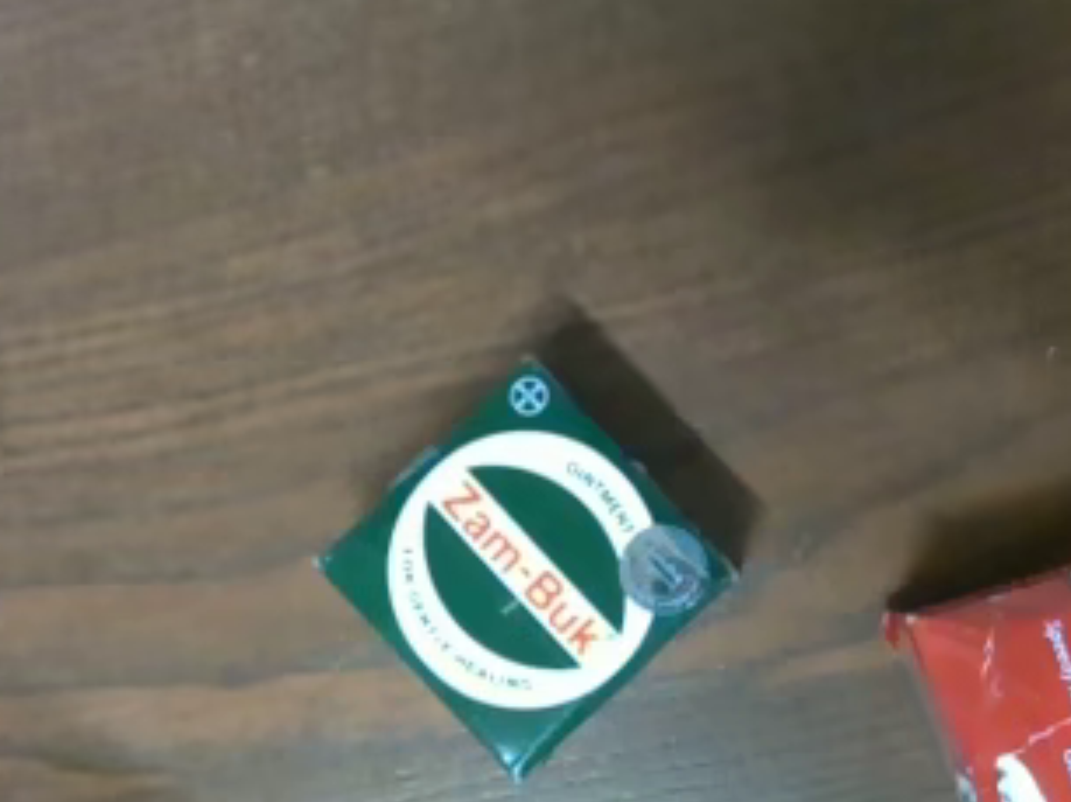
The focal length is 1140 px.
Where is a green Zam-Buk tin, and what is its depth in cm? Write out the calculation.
Position in the image: (523, 565)
Endpoints: (415, 672), (634, 465)
Size in the image = sqrt((634 - 415)^2 + (672 - 465)^2) = 301 px
Actual size: about 6.1 cm
Distance = focal length * actual size / size in the image = 1140 * 6.1 / 301 = 23.1 cm
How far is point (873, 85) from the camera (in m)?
0.25
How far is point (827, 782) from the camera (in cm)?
25.1
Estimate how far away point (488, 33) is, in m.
0.26
